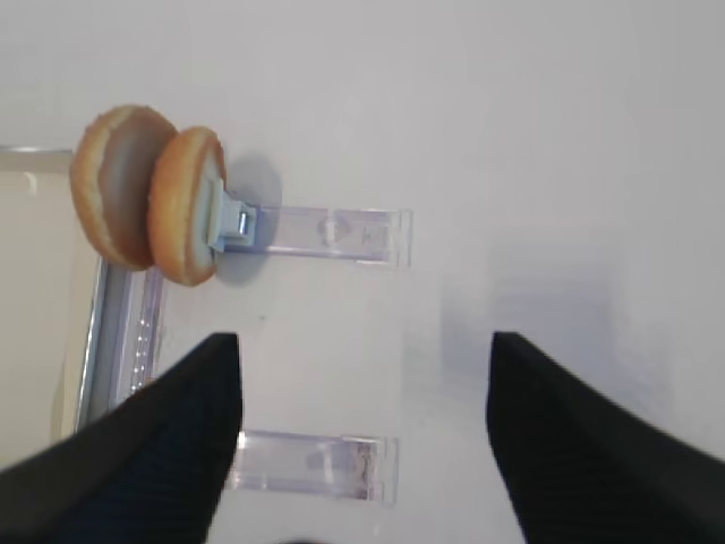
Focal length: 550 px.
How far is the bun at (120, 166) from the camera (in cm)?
29.8
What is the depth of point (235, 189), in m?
0.387
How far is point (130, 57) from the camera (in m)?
0.406
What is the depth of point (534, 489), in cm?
9.5
